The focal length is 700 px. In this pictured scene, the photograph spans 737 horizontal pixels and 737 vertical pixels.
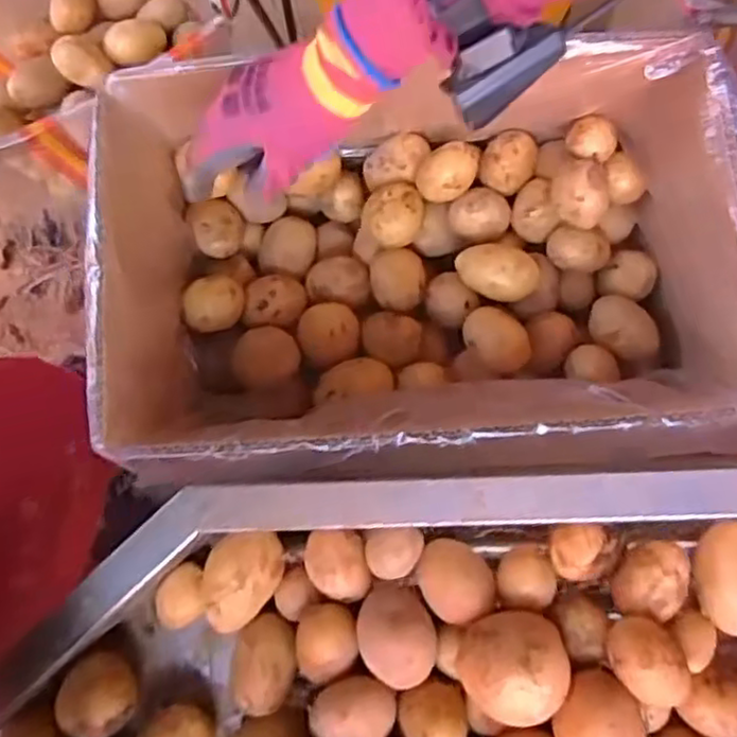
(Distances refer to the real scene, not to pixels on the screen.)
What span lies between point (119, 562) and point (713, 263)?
0.43 m

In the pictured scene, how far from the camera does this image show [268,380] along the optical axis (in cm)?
56.3

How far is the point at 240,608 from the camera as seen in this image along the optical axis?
439mm

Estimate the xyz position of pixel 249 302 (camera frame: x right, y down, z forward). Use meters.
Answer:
(-0.093, -0.062, 0.570)

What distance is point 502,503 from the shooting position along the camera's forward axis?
1.331ft

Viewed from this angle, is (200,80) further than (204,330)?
No

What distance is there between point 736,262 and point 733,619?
22.2 centimetres

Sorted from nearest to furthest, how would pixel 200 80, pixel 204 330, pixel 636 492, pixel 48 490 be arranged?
pixel 636 492
pixel 200 80
pixel 204 330
pixel 48 490

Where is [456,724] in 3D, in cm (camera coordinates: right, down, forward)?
(5.1, 18.2, 41.6)

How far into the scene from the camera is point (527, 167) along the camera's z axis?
56.5 centimetres

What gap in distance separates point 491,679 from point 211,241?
362 mm

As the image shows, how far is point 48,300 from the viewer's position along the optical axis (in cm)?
122.9

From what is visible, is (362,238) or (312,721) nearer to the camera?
(312,721)

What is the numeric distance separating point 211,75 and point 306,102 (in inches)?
4.65

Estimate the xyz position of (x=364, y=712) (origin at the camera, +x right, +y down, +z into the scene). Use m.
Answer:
(0.001, 0.174, 0.416)

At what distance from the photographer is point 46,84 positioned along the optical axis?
0.75m

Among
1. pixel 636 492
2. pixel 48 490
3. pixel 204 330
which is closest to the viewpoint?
pixel 636 492

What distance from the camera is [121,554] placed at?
0.43 metres

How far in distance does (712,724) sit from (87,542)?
2.186ft

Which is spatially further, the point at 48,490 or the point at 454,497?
the point at 48,490

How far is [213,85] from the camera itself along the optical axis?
46.1 cm

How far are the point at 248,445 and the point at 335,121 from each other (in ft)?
0.65

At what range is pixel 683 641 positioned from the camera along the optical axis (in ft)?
1.34
